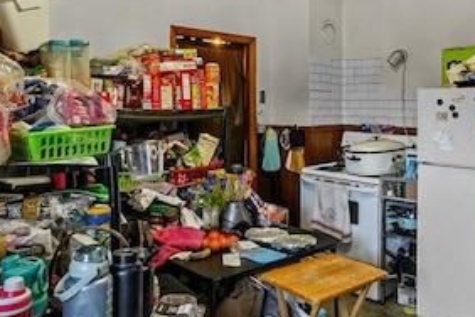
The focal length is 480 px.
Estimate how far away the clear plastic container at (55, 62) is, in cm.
234.6
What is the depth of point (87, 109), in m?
1.448
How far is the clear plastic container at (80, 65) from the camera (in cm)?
238.3
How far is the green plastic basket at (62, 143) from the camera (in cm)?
137.6
